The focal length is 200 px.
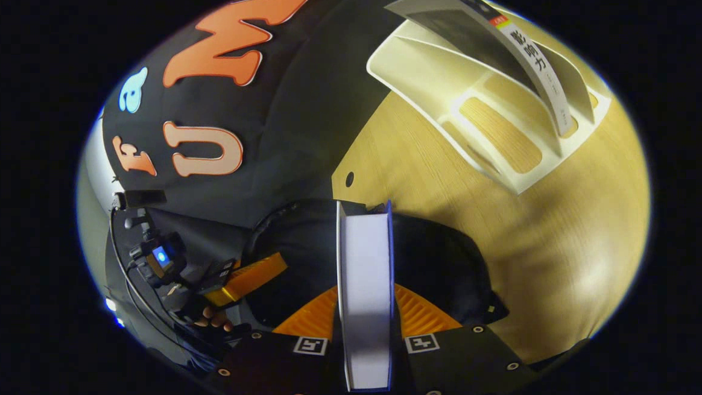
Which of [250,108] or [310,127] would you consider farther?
[310,127]

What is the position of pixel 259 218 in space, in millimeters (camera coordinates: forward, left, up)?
(1024, 529, -127)

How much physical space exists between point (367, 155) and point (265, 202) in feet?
2.00

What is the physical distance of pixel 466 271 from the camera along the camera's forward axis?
0.660 feet

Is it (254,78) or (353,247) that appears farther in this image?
(254,78)

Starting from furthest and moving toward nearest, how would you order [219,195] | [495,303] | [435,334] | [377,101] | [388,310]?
[219,195] → [377,101] → [495,303] → [388,310] → [435,334]

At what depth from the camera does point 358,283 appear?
0.11 meters

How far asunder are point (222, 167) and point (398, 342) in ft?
2.58

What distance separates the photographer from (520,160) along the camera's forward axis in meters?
0.17

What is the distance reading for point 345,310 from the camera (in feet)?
0.35

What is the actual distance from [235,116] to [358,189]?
1.510ft

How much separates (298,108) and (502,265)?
2.004ft

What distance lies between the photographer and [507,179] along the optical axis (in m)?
0.19

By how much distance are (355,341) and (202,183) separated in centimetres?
86.7

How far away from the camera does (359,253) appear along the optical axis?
12.2cm

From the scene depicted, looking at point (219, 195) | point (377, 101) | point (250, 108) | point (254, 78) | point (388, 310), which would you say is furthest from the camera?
point (219, 195)

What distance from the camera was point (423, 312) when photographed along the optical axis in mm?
89

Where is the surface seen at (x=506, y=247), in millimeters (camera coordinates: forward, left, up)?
(177, -196, -68)

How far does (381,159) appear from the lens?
0.50m

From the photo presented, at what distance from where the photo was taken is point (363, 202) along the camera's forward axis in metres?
0.55

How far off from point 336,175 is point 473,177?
24.24 inches

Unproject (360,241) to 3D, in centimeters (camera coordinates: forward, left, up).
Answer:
(12.6, -0.6, -3.3)
